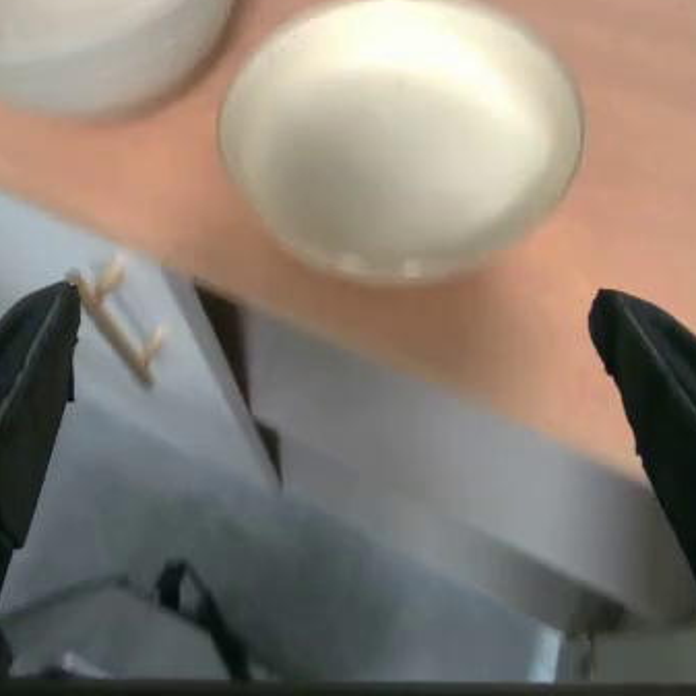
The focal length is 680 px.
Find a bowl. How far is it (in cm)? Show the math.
Location: (401, 114)
Edges: (275, 232), (530, 31)
Span in pixels = sqrt((530 - 275)^2 + (232 - 31)^2) = 325 px
Physical span: about 14.0 cm
Depth = focal length * physical span / span in pixels = 680 * 14.0 / 325 = 29.3 cm
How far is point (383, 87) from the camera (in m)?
0.31
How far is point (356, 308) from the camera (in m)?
0.27
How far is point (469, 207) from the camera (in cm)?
29.0
